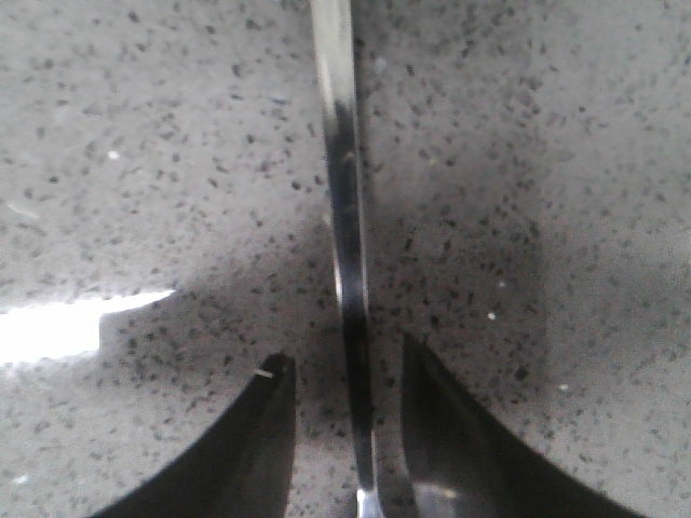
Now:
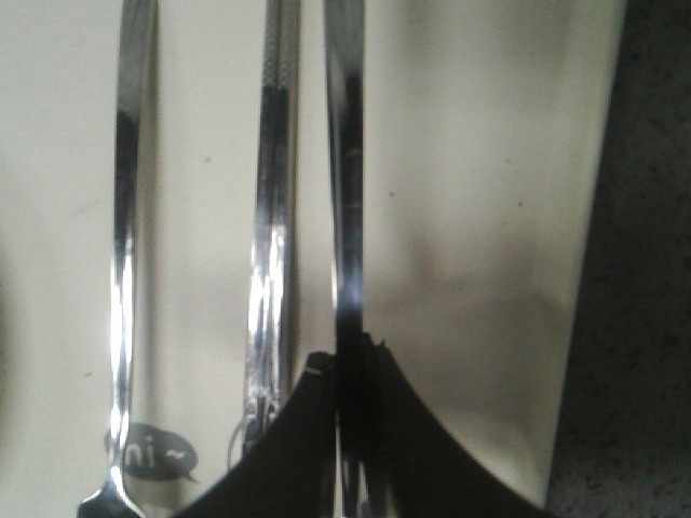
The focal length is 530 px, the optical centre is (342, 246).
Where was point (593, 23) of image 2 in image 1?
out of view
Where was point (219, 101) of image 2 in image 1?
out of view
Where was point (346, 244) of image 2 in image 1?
moved
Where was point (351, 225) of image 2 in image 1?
moved
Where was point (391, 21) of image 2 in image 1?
out of view
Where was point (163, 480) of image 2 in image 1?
out of view
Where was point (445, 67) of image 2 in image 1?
out of view
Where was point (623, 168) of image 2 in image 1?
out of view
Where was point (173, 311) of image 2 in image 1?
out of view
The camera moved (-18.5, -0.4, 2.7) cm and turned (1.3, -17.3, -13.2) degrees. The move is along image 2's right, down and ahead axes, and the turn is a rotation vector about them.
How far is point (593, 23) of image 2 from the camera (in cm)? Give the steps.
Same point in image 1: out of view, so can't triangulate
Depth ≈ 12.3 cm
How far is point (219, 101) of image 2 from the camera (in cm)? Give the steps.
Same point in image 1: out of view, so can't triangulate
Depth ≈ 14.9 cm
